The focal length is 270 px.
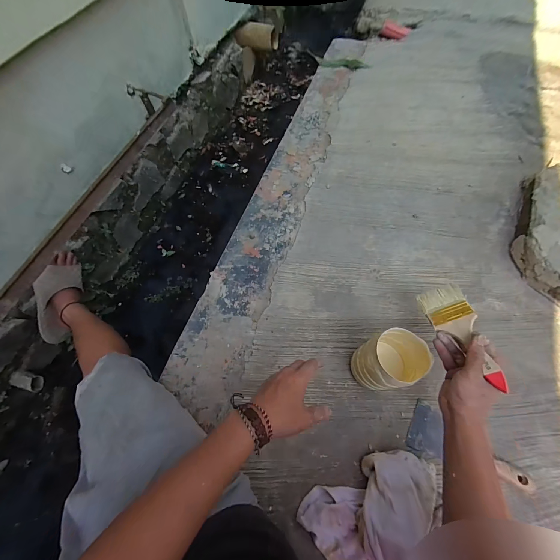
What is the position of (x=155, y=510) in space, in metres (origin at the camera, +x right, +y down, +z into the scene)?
(-0.110, 0.204, 0.242)

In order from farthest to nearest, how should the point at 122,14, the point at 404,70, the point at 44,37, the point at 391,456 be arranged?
1. the point at 404,70
2. the point at 122,14
3. the point at 44,37
4. the point at 391,456

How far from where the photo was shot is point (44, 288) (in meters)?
0.72

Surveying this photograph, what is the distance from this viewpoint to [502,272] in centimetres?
63.0

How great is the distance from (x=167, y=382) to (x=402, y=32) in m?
1.55

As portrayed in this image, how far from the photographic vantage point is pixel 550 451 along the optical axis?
1.621 ft

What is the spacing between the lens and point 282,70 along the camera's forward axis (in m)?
1.54

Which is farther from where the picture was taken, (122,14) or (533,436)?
(122,14)

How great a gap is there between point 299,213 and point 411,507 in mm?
632

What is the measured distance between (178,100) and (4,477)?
1322 mm

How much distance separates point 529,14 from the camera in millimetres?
1079

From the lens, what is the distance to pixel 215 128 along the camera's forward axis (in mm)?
1282

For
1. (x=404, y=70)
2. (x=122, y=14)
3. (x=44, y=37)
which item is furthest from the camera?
(x=404, y=70)

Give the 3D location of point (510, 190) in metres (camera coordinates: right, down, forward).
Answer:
(0.615, -0.238, 0.730)

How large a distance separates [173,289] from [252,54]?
4.248ft

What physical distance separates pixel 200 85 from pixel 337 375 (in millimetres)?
1229

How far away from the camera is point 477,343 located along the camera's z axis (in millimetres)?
403

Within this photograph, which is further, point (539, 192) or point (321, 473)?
point (539, 192)

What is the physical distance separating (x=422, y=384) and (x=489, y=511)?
0.780 ft

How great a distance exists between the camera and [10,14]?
0.55 meters

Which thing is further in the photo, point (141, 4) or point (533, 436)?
point (141, 4)

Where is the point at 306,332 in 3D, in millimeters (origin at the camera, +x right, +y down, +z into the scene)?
(56, 112, 584)

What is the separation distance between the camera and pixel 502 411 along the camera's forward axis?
51.6 cm
